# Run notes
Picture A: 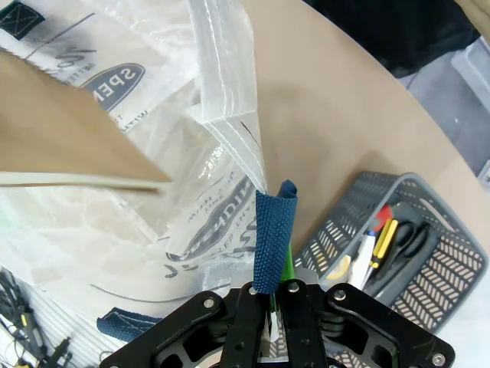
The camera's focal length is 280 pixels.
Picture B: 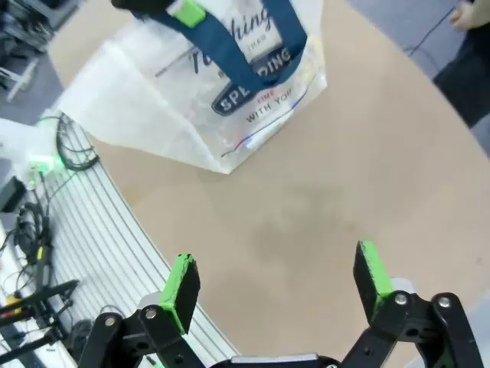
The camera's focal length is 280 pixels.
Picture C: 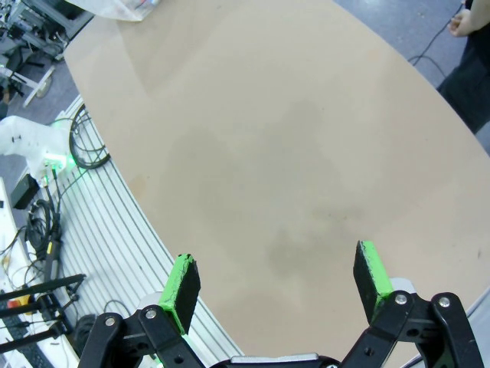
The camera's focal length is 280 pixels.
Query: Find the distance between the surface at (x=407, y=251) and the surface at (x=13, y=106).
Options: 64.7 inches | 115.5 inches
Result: 115.5 inches
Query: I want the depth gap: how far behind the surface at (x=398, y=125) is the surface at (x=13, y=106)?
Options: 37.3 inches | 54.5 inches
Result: 54.5 inches
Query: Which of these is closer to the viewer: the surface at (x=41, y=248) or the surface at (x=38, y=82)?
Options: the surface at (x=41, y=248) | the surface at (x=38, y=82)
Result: the surface at (x=41, y=248)
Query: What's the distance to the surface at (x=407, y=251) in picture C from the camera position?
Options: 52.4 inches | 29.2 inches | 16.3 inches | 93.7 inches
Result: 16.3 inches
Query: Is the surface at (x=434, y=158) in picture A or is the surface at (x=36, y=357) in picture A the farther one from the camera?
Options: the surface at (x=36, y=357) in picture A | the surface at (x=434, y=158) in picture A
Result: the surface at (x=36, y=357) in picture A
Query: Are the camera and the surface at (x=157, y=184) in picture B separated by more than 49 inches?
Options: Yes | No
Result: No
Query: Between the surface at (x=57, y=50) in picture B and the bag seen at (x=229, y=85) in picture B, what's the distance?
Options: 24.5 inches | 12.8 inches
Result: 24.5 inches
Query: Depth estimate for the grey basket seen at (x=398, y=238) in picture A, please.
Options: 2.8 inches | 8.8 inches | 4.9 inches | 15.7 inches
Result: 15.7 inches
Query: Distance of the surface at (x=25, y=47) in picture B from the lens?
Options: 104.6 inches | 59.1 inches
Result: 59.1 inches
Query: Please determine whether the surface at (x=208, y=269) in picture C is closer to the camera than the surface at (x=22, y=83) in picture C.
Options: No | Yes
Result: Yes
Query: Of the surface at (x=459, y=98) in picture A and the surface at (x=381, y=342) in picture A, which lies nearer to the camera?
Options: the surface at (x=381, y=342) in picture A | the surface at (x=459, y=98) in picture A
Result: the surface at (x=381, y=342) in picture A
